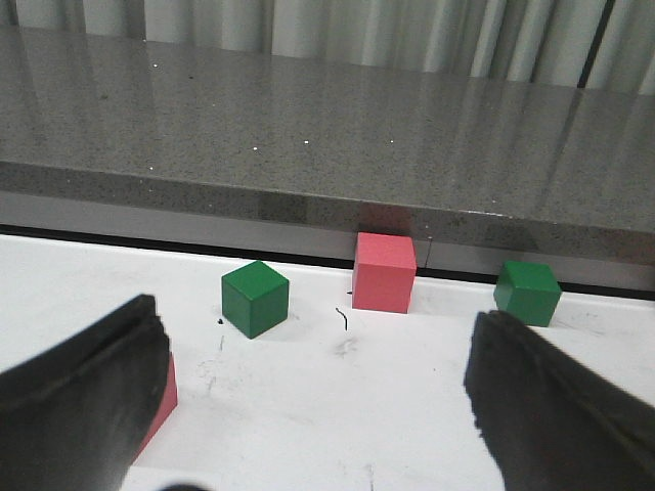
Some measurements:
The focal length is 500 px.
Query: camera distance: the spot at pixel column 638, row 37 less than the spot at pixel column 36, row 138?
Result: no
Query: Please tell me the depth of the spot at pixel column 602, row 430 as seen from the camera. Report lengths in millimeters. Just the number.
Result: 71
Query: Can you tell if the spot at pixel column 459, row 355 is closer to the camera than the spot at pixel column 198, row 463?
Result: no
